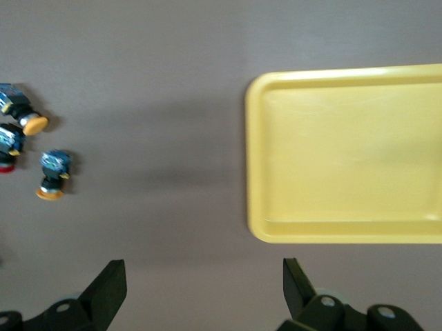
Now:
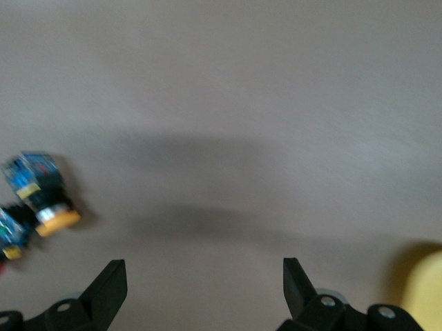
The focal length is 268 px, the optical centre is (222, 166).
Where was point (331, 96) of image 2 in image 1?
out of view
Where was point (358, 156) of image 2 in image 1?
[206, 30]
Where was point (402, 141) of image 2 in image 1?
[231, 11]
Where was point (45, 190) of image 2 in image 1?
[17, 104]
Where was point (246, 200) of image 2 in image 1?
[147, 79]
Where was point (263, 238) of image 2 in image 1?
[165, 102]
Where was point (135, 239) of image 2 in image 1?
[88, 126]
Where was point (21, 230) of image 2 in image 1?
[14, 137]
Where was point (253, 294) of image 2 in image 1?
[170, 139]
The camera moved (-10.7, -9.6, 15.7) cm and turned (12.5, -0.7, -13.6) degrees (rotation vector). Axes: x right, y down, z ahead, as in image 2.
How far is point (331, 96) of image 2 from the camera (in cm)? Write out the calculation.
Match in image 1: out of view, so can't triangulate
Estimated depth ~ 24.6 cm
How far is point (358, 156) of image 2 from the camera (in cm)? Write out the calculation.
Match in image 1: (206, 30)
Lens distortion: small
Without the rotation = (206, 30) rotated by (-12.5, 0.7, 13.6) degrees = (234, 97)
Parallax in x = 234 - 358 = -124 px
Pixels from centre = 234 - 222 = 12 px
Depth = (focal length * move right - pixels from centre * move ahead) / parallax = (268 * (-10.7) - 12 * 15.7) / (-124) = (-2867.6 - 188.4) / (-124) = -3056 / (-124) = 24.6 cm
